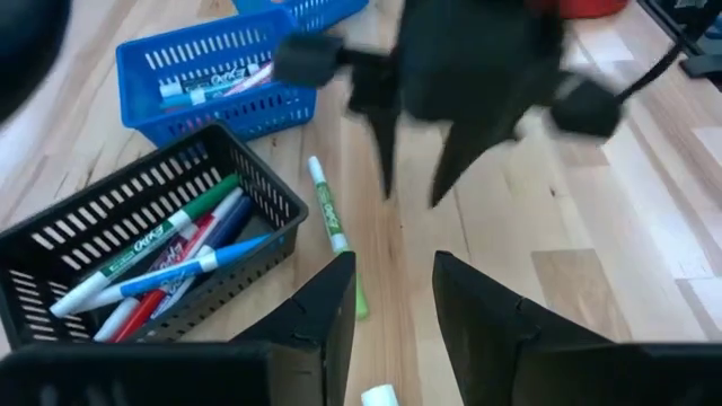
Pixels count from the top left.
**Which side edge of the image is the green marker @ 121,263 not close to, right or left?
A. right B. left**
A.

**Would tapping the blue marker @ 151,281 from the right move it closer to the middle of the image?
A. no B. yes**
A.

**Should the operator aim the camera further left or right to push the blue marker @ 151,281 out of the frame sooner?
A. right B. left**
A.

